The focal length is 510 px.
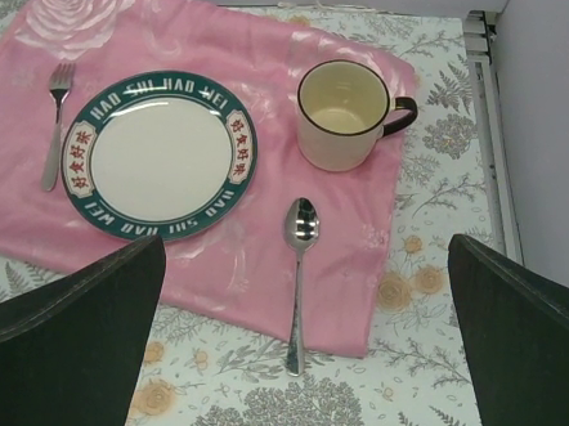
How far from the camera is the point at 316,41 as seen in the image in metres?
0.572

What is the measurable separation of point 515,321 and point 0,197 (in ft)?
1.777

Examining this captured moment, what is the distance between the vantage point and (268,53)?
583 mm

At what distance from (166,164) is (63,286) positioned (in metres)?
0.446

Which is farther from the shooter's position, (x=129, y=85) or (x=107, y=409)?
(x=129, y=85)

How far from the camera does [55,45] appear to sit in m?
0.593

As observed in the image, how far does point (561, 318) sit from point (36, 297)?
9.5cm

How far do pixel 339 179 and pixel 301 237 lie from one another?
0.078 metres

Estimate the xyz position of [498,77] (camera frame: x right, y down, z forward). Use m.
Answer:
(0.277, -0.175, 0.629)

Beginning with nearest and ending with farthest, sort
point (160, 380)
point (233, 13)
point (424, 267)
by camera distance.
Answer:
point (160, 380)
point (424, 267)
point (233, 13)

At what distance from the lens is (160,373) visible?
1.548ft

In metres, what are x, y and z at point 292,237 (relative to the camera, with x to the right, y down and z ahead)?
(0.009, 0.024, 0.507)

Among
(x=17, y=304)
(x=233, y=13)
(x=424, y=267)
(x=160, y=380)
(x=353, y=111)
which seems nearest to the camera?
(x=17, y=304)

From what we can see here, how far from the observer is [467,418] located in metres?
0.460

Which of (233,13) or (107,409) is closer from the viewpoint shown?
(107,409)

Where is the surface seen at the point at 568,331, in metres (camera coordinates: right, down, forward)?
(0.045, 0.019, 0.079)

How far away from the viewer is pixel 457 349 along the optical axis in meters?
0.482

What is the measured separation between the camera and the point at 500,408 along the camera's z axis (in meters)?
0.109

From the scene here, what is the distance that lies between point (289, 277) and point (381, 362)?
0.386 feet

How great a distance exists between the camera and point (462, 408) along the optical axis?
18.24 inches

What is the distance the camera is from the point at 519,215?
0.562 meters

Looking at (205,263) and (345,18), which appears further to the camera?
(345,18)

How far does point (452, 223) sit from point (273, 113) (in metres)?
0.227
